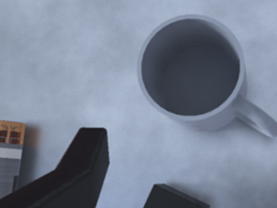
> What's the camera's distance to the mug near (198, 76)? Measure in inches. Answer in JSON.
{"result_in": 16.6}
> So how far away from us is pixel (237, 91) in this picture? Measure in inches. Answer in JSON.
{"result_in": 13.2}
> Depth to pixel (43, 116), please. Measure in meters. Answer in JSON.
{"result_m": 0.449}
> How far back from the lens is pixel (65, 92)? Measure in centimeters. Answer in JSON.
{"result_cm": 44.8}
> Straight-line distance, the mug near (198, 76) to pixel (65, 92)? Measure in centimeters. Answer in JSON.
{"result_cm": 11.2}
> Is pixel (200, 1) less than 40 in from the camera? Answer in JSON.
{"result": true}
